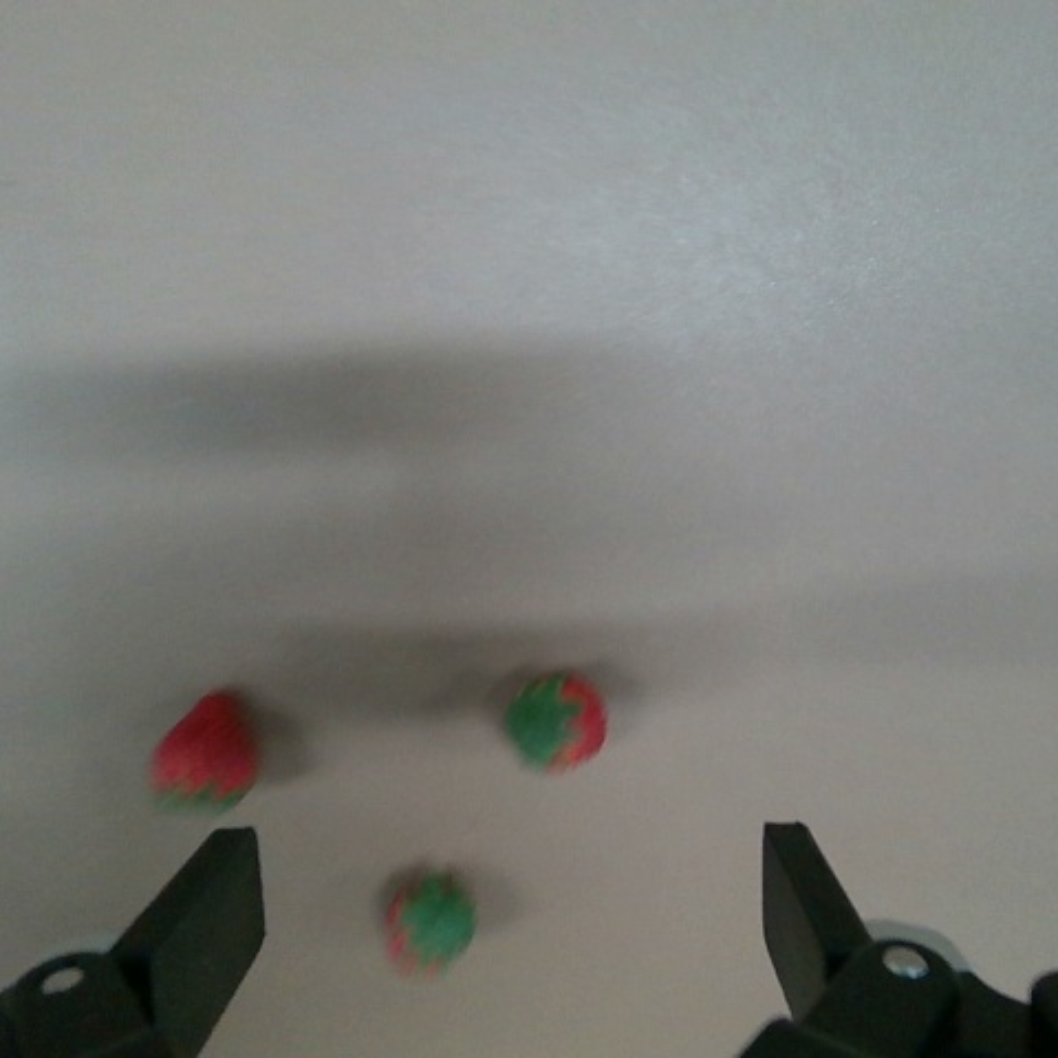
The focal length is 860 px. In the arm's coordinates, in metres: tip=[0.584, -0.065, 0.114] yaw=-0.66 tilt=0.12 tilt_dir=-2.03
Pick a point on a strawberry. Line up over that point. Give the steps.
Strawberry: pixel (203, 759)
Going straight down, the gripper lands at: (524, 634)
Gap right in the picture ≈ -0.096 m
Gap up in the picture ≈ -0.028 m
Picture right, in the arm's axes = (cos(yaw), sin(yaw)) = (cos(-0.66), sin(-0.66)) = (0.790, -0.613)
Picture up, in the arm's axes = (-sin(yaw), cos(yaw)) = (0.613, 0.790)
Move = gap right × picture right + gap up × picture up = -0.096 × (0.790, -0.613) + (-0.028) × (0.613, 0.790) = (-0.093, 0.037) m
Target = tip + move = (0.584, -0.065) + (-0.093, 0.037) = (0.491, -0.028) m
Distance to move = √((-0.093)² + 0.037²) = 0.100 m
Lined up before the move (within 0.02 m)? 0.100 ≥ 0.02, so no
